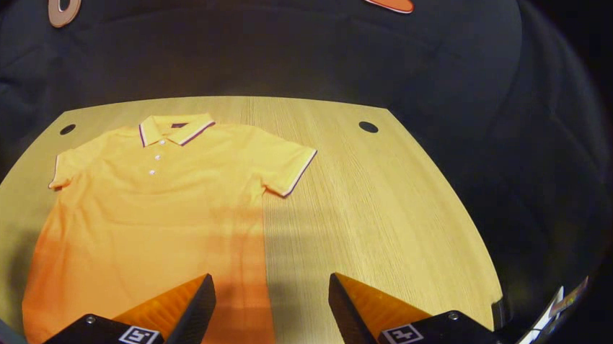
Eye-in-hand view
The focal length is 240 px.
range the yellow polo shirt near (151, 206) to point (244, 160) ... 17.8 cm.
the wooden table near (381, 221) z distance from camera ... 34.6 cm.
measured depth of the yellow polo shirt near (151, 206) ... 27.0 cm.
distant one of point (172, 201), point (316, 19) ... Point (316, 19).
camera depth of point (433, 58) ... 54.1 cm.
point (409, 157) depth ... 51.3 cm.
